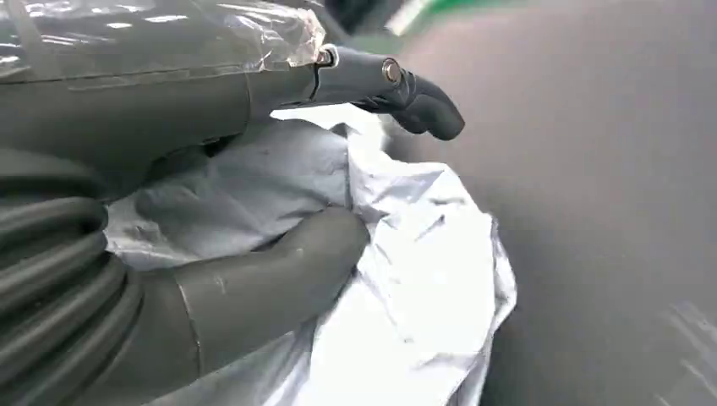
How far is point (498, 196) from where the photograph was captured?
15.6cm

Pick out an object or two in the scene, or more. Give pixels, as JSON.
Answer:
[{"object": "wrinkled parcel", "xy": [407, 280]}]

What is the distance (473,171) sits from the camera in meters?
0.181

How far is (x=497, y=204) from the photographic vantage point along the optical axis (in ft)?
0.507

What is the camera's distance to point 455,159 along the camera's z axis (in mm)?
198
